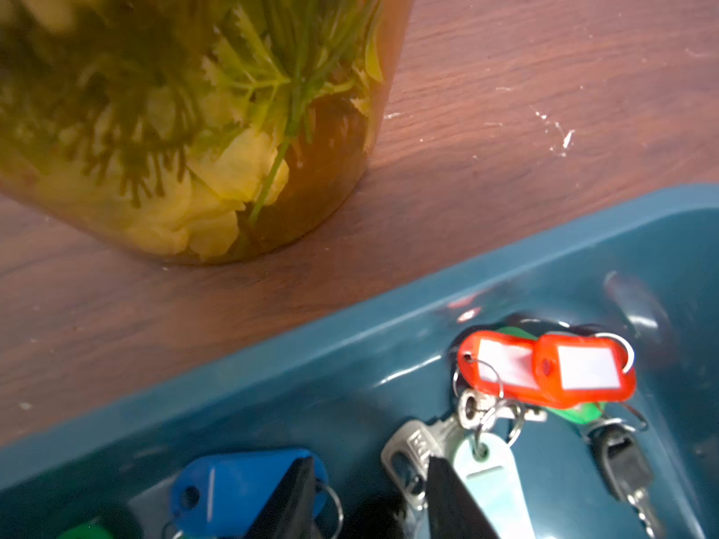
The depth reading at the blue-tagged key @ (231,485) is 0.092 metres.
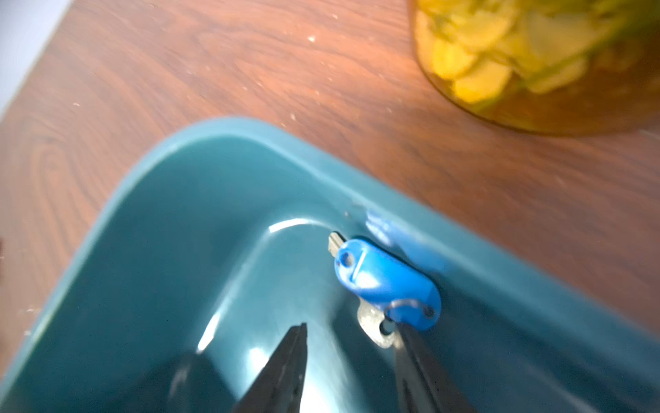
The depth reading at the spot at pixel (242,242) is 0.126 metres.
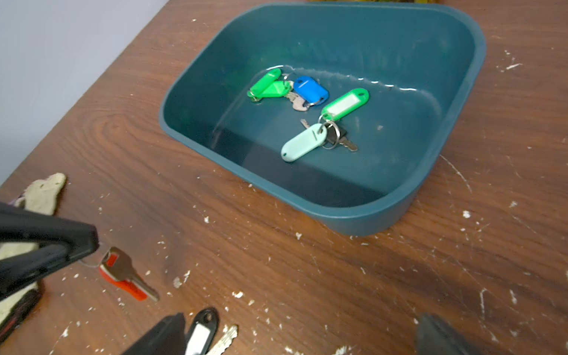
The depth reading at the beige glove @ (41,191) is 0.382 metres.
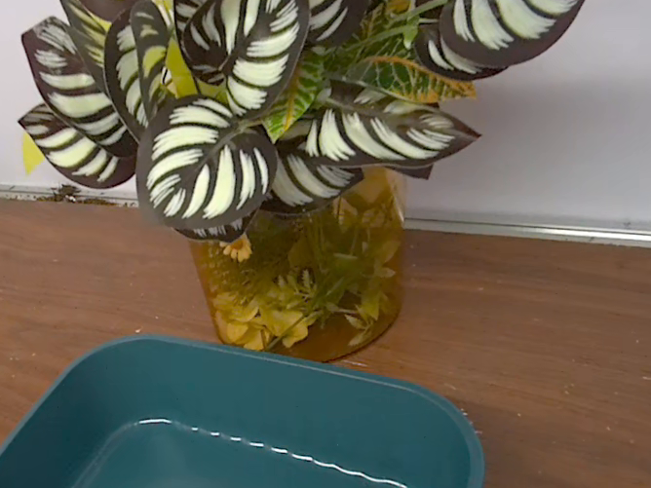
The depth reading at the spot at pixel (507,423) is 0.427 metres.
